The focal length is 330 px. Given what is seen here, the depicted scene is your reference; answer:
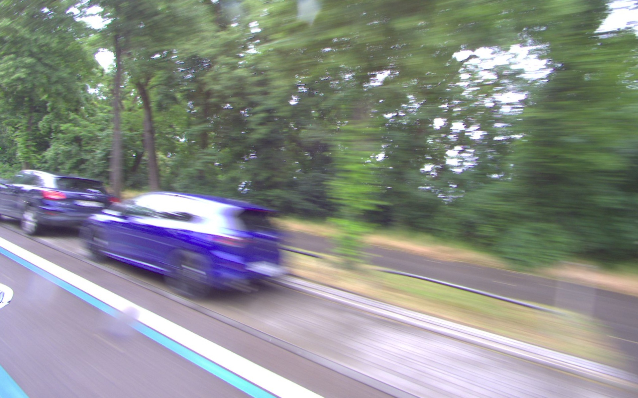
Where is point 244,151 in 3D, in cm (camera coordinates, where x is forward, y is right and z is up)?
(1713, -397, 286)

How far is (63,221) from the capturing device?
24.9ft

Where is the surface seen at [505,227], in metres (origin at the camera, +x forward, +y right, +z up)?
(12.18, 6.86, -0.69)

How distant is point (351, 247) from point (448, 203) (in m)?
10.7

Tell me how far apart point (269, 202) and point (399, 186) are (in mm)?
6225

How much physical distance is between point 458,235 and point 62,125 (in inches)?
1364

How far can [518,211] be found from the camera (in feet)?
37.2

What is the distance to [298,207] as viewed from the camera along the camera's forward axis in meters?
15.9

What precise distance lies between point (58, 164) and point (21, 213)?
24182 millimetres

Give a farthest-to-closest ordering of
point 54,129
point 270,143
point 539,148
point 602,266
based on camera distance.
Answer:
point 54,129
point 270,143
point 602,266
point 539,148

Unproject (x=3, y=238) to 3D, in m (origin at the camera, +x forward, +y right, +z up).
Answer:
(7.07, -6.83, -0.64)

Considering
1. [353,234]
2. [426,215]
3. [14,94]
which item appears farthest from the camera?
[14,94]

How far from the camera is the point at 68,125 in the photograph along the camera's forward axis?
2794 centimetres

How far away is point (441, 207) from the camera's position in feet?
48.7

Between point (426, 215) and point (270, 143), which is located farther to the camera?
point (270, 143)

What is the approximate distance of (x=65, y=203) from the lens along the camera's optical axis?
7.68 meters

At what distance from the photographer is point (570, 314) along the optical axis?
5.60 m

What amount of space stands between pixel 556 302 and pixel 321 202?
11.7 meters

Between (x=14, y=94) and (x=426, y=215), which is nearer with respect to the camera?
(x=426, y=215)

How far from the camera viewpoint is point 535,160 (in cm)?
959

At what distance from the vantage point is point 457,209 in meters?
13.5

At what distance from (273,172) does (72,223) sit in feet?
28.5
